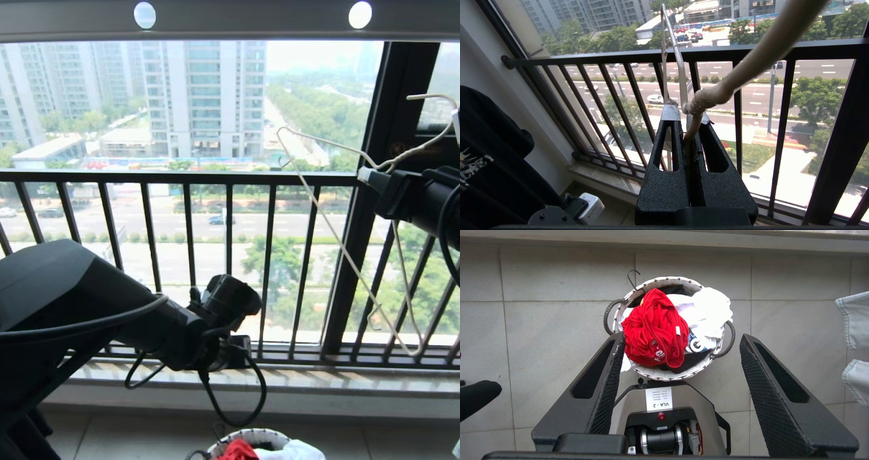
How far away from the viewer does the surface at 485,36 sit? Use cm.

92.4 cm.

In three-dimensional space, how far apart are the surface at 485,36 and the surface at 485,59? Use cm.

10.1 cm.

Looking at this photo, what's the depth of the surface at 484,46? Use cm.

91.9 cm.

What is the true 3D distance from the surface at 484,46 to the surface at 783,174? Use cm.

138.4 cm.

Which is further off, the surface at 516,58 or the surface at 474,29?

The surface at 516,58.

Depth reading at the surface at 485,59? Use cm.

94.1 cm.

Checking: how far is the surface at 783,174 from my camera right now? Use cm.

77.7 cm.

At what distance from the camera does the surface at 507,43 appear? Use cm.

99.0 cm.

